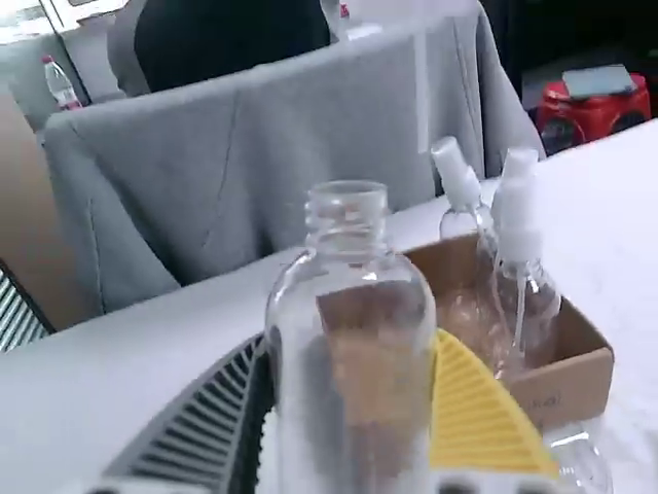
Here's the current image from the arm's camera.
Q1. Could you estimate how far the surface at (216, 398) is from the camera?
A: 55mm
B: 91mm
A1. B

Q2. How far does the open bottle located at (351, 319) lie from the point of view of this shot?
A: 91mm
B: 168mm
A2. A

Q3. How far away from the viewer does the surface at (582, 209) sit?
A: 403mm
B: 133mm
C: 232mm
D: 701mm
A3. A

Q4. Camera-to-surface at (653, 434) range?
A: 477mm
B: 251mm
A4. B

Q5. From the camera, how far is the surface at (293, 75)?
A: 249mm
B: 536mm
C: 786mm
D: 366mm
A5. D

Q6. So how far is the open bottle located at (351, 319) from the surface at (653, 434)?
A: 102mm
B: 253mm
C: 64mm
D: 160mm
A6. B

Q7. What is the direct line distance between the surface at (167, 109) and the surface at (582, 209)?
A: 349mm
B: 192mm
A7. A

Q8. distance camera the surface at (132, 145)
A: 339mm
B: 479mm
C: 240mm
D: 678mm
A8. A

